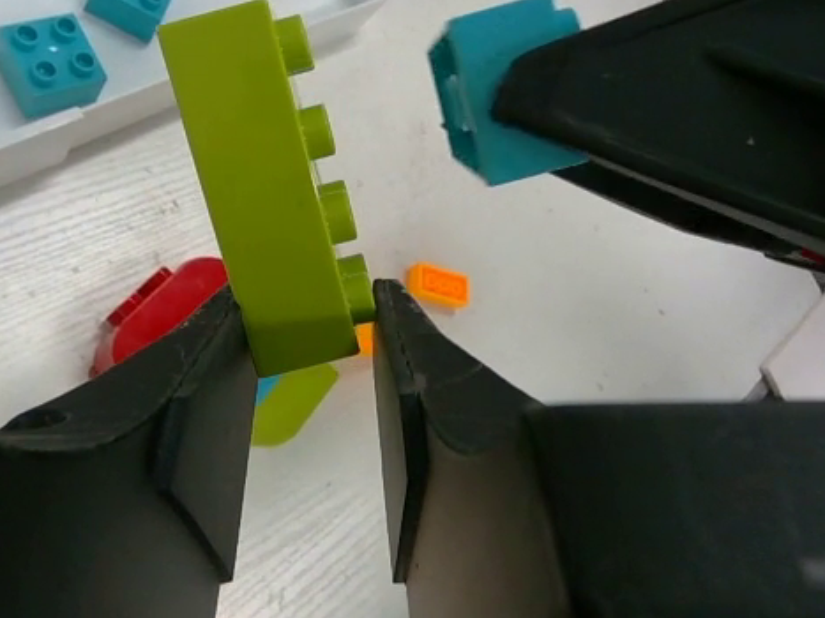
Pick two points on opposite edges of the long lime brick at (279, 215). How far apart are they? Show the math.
Real span ≈ 6.5 cm
Endpoints: (226, 9), (318, 364)
Span in pixels = √((318 − 226)² + (364 − 9)²) = 367 px
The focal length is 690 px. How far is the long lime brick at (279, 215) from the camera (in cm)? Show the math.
Depth = focal length × real span ÷ span in pixels = 690 × 6.5 ÷ 367 = 12.2 cm
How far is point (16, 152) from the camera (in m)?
0.241
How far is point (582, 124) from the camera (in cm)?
12.1
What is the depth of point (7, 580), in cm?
4.4
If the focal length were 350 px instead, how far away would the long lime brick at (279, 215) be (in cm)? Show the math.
Depth = focal length × real span ÷ span in pixels = 350 × 6.5 ÷ 367 = 6.2 cm
